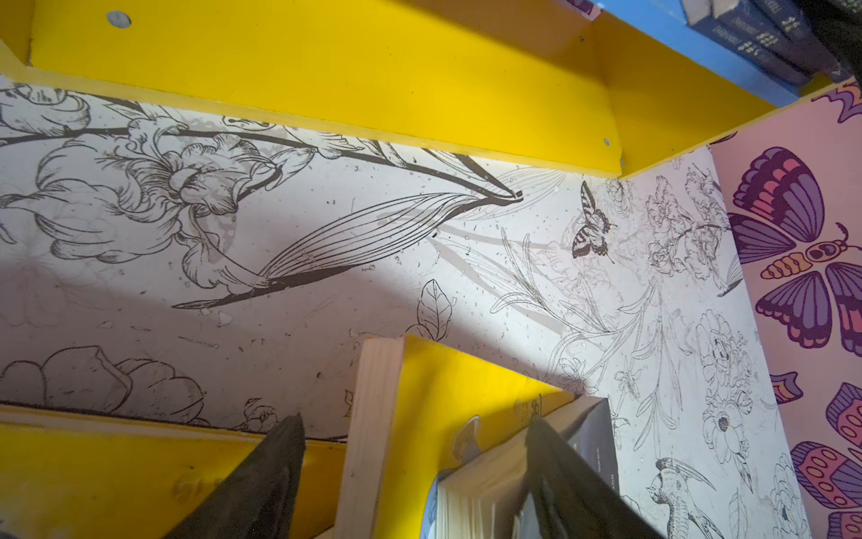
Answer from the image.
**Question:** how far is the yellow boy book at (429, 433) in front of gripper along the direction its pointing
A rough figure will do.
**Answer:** 0.01 meters

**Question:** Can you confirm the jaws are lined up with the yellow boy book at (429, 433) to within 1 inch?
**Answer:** yes

